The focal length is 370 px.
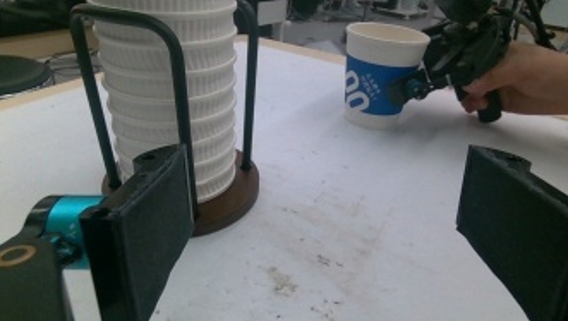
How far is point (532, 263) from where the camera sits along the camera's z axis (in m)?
0.07

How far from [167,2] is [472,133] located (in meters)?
0.34

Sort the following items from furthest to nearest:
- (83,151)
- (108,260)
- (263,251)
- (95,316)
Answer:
(83,151) → (263,251) → (95,316) → (108,260)

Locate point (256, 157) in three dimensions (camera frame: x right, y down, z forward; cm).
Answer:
(-2.3, -0.3, 31.9)

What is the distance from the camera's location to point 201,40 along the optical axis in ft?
0.63

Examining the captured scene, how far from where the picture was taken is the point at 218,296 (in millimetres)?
196

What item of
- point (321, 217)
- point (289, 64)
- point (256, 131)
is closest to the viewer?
point (321, 217)

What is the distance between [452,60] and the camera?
1.104ft

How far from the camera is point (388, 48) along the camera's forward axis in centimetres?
33.6

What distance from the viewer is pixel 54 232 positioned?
0.08 meters

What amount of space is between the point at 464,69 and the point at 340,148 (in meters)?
0.13

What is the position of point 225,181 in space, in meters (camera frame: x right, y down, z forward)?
(-0.039, 0.014, 0.253)

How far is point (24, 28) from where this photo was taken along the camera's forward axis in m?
2.23

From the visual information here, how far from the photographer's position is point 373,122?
1.245 ft

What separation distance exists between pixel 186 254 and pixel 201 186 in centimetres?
4.3

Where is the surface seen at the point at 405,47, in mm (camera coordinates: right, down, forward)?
(110, -103, 335)

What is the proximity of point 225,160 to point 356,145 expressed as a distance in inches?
5.88

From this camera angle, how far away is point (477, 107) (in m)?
0.39

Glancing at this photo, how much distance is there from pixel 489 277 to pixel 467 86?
0.21m

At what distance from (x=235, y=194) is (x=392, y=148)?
0.17 m

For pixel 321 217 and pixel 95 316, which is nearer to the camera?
pixel 95 316
